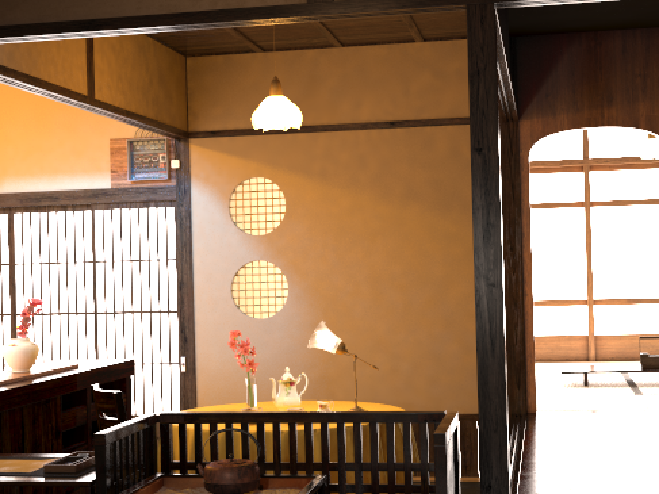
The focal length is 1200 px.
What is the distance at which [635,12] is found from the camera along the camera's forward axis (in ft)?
25.0

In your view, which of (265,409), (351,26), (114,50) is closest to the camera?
(265,409)

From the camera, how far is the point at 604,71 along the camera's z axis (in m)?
8.18

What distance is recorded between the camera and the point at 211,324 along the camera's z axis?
28.4ft

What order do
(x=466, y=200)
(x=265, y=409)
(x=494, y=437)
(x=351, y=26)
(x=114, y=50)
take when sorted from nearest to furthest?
(x=494, y=437)
(x=265, y=409)
(x=114, y=50)
(x=351, y=26)
(x=466, y=200)

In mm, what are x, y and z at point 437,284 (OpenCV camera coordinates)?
(751, 264, 8360)

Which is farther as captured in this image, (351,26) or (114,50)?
(351,26)

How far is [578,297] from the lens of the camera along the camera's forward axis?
16.4 metres

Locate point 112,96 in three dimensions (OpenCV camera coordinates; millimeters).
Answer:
(-1302, -902, 7187)

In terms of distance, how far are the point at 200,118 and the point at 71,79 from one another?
2188mm

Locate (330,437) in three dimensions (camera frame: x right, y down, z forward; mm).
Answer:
(6, 936, 5875)

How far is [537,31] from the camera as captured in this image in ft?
26.7

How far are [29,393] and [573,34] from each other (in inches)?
179

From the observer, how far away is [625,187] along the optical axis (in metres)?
16.4

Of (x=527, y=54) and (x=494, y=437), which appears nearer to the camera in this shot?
(x=494, y=437)

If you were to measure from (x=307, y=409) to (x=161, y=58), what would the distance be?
283cm

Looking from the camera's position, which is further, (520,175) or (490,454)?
(520,175)

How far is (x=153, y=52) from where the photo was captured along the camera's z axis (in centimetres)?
797

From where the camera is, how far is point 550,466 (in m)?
6.11

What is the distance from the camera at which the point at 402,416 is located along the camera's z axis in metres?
4.44

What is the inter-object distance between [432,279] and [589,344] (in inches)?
173

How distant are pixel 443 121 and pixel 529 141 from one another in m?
0.61

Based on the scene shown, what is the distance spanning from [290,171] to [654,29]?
2662mm
